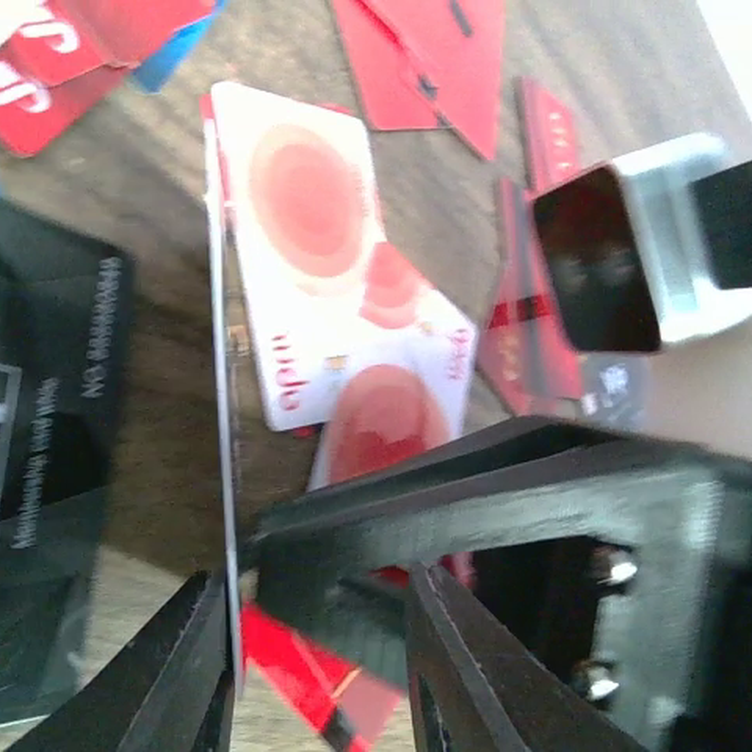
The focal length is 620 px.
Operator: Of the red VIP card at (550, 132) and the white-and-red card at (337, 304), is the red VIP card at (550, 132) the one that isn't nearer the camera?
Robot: yes
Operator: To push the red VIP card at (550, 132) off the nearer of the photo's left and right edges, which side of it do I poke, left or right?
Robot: left
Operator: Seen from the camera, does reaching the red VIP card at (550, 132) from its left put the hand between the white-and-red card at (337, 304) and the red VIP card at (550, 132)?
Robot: yes
